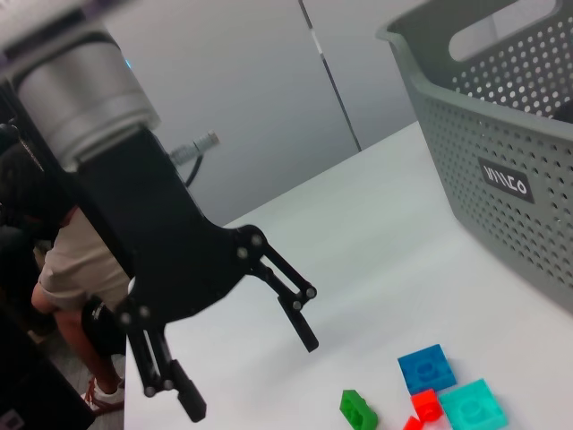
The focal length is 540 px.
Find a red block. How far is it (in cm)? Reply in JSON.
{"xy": [426, 405], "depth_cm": 34.6}
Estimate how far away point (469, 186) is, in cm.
42.3
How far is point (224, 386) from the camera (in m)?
0.469
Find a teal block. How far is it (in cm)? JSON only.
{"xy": [470, 407], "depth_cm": 33.7}
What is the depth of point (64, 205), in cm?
128.7
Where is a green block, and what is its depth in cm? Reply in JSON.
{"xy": [353, 407], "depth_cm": 37.4}
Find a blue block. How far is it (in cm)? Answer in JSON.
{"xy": [426, 371], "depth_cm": 37.3}
